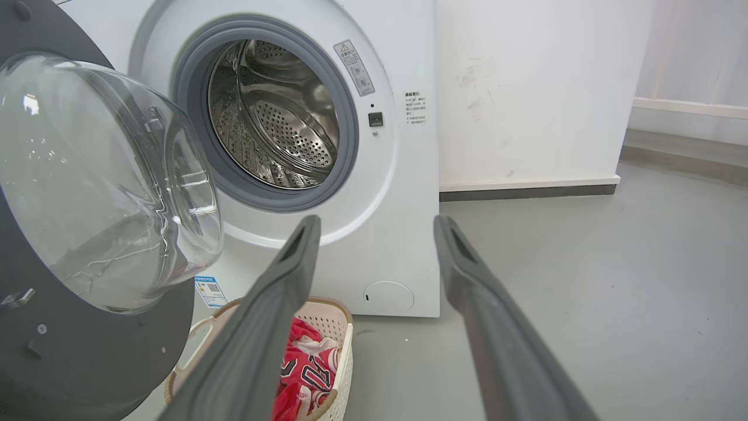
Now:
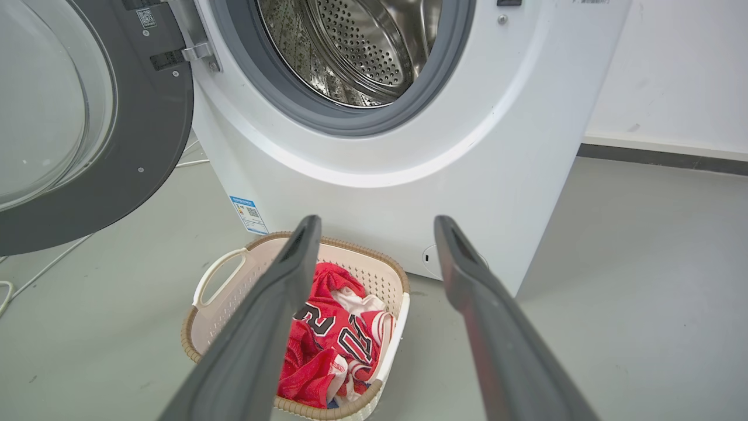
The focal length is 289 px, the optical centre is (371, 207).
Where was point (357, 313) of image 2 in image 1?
[316, 354]
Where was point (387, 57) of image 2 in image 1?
[316, 146]
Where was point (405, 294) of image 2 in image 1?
[349, 324]
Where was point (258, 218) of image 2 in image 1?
[219, 293]
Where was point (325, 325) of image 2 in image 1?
[289, 367]
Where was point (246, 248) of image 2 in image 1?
[213, 316]
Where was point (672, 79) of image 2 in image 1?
[525, 137]
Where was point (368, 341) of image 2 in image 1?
[326, 373]
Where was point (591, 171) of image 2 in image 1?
[489, 210]
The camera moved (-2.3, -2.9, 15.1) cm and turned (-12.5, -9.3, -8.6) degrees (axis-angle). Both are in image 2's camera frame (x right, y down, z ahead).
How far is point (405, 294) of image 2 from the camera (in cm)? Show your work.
Match in image 1: (349, 324)
Lens distortion: small
Without the rotation = (349, 324) rotated by (12.5, 9.3, 8.6) degrees = (384, 255)
Disparity in y = 255 − 294 = -39 px
Pixels from centre = 255 − 207 = 48 px
Depth = (focal length × move down − pixels from centre × move ahead) ÷ disparity = (289 × (-2.9) − 48 × 15.1) ÷ (-39) = (-838.1 − 724.8) ÷ (-39) = -1562.9 ÷ (-39) = 40.1 cm
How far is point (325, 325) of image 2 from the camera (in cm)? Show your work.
Match in image 1: (289, 367)
Lens distortion: small
Without the rotation = (289, 367) rotated by (12.5, 9.3, 8.6) degrees = (327, 280)
Disparity in y = 280 − 325 = -45 px
Pixels from centre = 280 − 207 = 73 px
Depth = (focal length × move down − pixels from centre × move ahead) ÷ disparity = (289 × (-2.9) − 73 × 15.1) ÷ (-45) = (-838.1 − 1102.3) ÷ (-45) = -1940.4 ÷ (-45) = 43.1 cm
